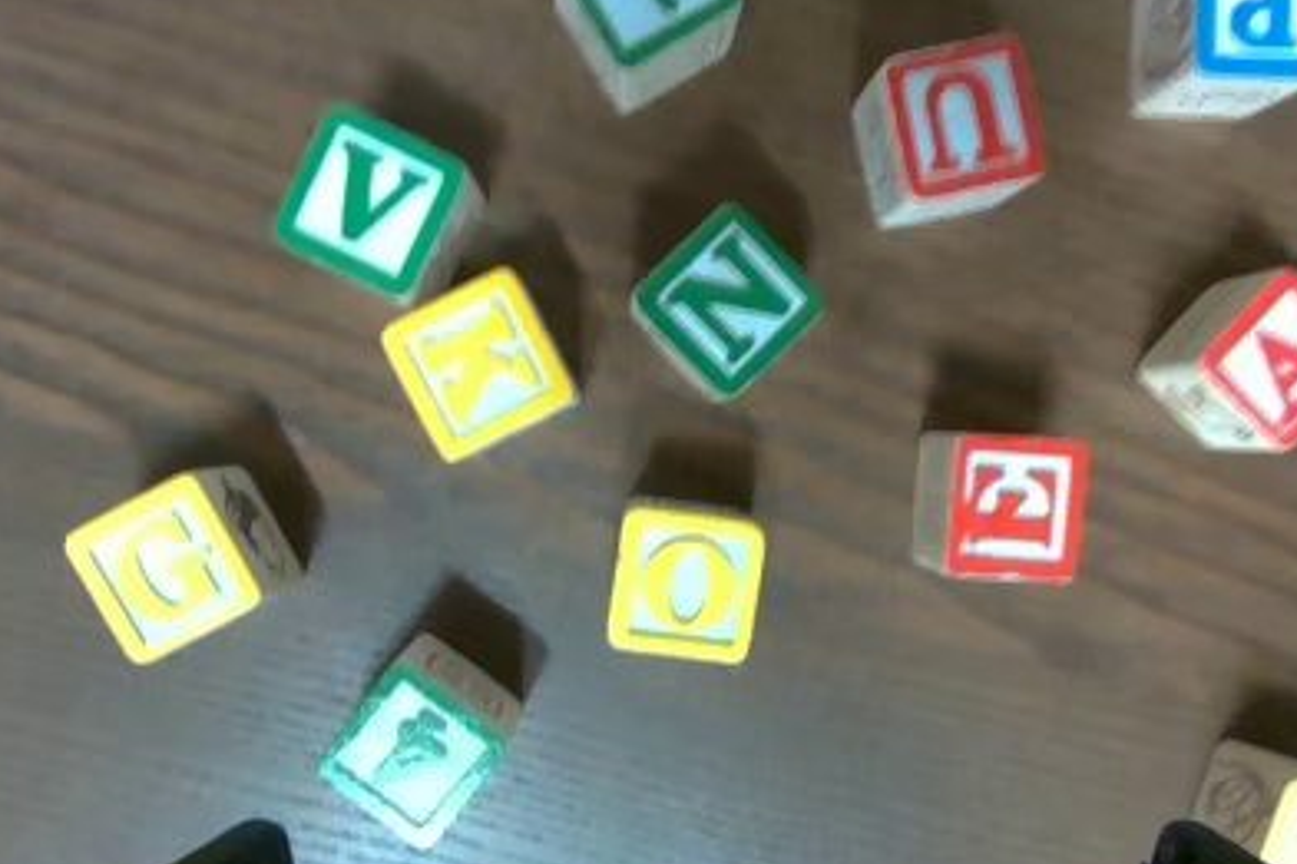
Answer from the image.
- Determine whether the green picture cube @ [726, 306] is narrower than 7 cm.
a. No b. Yes
- b
- Compute the depth of the green picture cube @ [726, 306] in camera coordinates.
a. 22 cm b. 43 cm
- a
